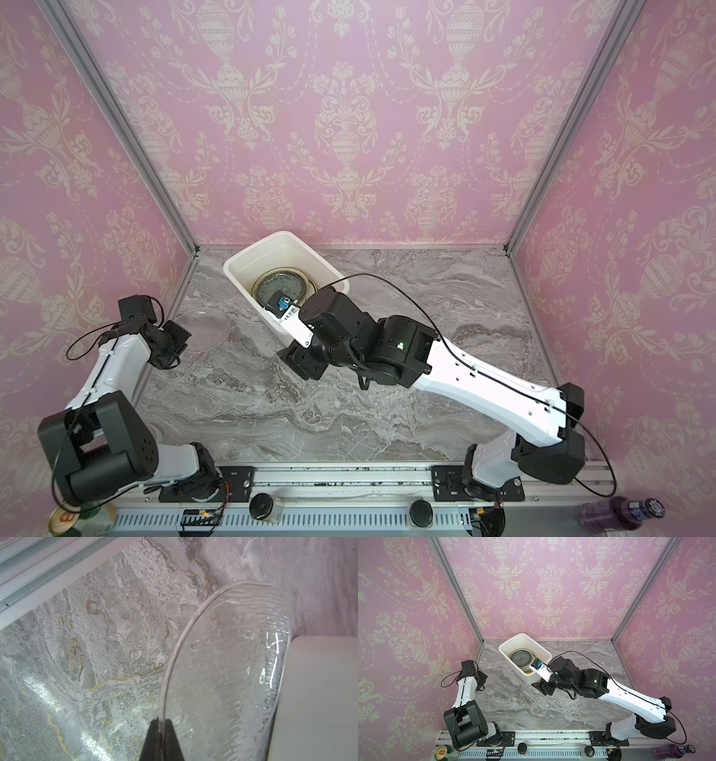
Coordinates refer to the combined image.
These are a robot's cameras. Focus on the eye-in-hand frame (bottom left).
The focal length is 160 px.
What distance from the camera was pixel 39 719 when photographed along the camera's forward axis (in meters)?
0.147

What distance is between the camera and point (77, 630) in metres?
0.148

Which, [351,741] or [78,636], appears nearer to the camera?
[78,636]

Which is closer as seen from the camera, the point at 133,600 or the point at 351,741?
the point at 133,600

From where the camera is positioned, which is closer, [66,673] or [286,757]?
[66,673]

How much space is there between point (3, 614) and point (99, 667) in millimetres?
94

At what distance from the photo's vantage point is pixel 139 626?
172mm

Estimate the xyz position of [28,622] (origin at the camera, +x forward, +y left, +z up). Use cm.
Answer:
(13.1, 13.5, 2.2)

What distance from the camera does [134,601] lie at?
165 mm

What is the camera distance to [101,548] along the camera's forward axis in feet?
0.495

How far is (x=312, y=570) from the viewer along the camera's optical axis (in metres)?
0.264

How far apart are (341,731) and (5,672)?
33.3 cm

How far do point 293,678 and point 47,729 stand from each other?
0.989 feet

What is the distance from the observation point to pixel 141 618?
0.171m

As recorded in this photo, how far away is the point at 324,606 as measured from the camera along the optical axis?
0.936ft

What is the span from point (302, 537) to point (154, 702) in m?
0.302

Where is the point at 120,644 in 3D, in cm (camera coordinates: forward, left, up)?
(16.6, 6.2, 0.5)
